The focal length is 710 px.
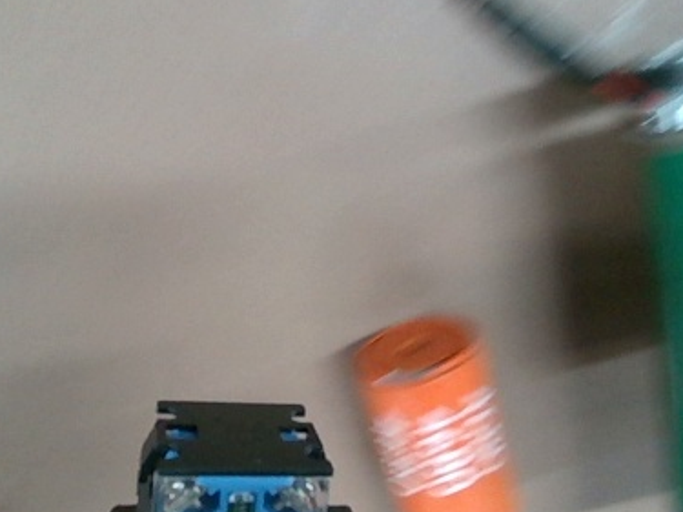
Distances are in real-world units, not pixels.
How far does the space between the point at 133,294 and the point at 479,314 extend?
0.136m

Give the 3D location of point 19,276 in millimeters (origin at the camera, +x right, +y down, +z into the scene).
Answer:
(-120, 7, 252)

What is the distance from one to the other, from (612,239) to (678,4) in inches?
3.45

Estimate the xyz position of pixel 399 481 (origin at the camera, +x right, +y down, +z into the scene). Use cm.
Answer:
(2.2, 8.5, 26.6)

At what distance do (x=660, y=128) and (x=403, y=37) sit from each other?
0.090 meters

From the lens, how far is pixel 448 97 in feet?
0.858

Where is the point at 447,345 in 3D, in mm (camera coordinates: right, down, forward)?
(37, 32, 257)

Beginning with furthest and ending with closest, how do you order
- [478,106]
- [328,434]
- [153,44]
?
[328,434] → [478,106] → [153,44]

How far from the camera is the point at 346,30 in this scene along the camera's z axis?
0.818 ft

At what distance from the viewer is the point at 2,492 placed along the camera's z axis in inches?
10.79

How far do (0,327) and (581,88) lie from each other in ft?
0.769

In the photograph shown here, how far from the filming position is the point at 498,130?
0.268m

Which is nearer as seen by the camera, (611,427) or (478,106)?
(478,106)

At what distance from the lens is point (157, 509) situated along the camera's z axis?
0.121 meters

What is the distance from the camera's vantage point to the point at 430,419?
24.8 centimetres

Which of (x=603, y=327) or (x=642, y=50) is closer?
(x=642, y=50)

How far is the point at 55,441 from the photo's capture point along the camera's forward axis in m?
0.272

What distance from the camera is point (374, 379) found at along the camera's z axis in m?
0.253

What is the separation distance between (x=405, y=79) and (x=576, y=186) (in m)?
0.079

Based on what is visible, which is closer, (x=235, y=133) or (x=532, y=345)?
(x=235, y=133)

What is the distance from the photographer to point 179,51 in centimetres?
24.2

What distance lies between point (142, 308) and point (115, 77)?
8.5 cm

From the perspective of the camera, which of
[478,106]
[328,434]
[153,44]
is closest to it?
[153,44]
